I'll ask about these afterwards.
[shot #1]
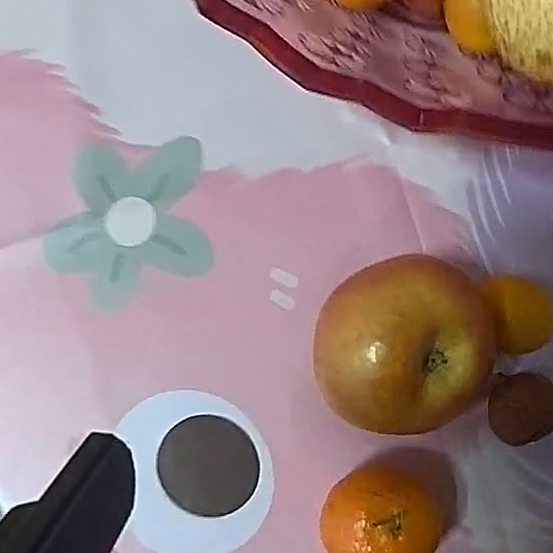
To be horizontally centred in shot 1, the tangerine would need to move left.
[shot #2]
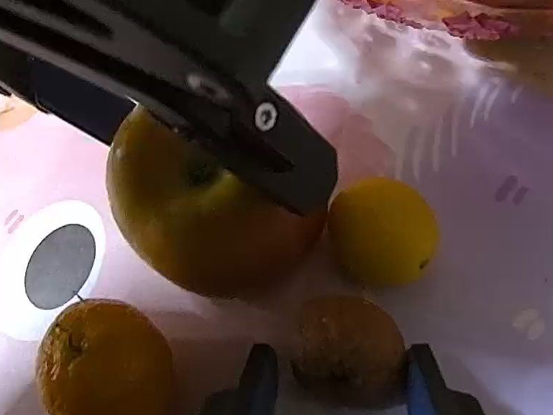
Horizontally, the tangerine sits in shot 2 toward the left.
